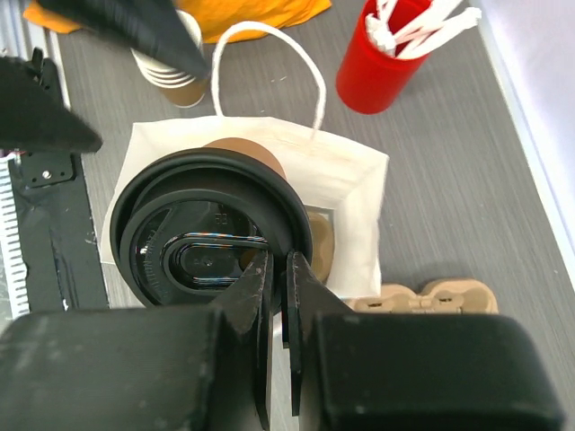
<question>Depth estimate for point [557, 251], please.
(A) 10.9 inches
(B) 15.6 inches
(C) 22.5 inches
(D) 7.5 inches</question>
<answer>C</answer>
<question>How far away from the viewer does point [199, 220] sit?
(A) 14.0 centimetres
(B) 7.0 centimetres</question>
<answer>A</answer>
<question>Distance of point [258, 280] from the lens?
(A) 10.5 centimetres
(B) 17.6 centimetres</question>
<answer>A</answer>
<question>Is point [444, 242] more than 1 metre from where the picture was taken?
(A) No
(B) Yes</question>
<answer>A</answer>
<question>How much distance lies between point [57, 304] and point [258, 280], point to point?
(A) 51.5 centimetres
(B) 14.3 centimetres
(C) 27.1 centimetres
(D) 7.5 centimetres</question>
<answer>A</answer>
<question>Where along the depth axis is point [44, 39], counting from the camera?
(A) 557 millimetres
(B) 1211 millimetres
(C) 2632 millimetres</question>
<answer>A</answer>
